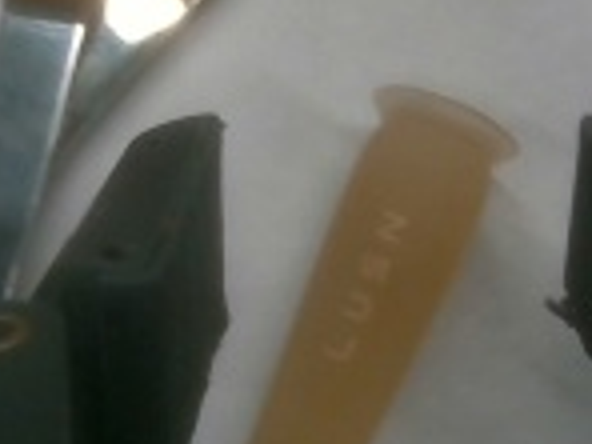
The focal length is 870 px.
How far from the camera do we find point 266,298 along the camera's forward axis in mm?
127

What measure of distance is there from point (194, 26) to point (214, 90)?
1.1 centimetres

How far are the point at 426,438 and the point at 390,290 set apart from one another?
0.067 ft

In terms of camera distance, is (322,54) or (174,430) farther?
(322,54)

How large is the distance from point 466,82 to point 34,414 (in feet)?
0.297

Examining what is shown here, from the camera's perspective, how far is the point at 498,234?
0.415 feet

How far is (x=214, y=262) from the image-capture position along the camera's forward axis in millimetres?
93

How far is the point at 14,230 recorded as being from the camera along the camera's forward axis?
0.122 metres

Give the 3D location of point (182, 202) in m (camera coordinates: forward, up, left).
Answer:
(0.081, 0.002, 0.010)

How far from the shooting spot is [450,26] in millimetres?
133

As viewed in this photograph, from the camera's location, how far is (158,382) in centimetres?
7.2

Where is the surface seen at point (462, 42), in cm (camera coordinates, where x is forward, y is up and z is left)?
(13.3, 2.8, -2.6)

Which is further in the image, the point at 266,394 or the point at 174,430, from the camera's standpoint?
the point at 266,394

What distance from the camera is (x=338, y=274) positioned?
0.125 m

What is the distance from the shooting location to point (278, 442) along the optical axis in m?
0.122

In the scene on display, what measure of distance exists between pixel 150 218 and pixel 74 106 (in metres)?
0.056

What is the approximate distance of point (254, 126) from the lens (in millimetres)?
132

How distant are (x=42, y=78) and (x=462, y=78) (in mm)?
63

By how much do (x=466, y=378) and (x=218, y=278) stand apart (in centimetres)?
4.4

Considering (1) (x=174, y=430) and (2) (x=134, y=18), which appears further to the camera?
(2) (x=134, y=18)

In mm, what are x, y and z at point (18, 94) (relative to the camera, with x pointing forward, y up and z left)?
(126, 19, 40)
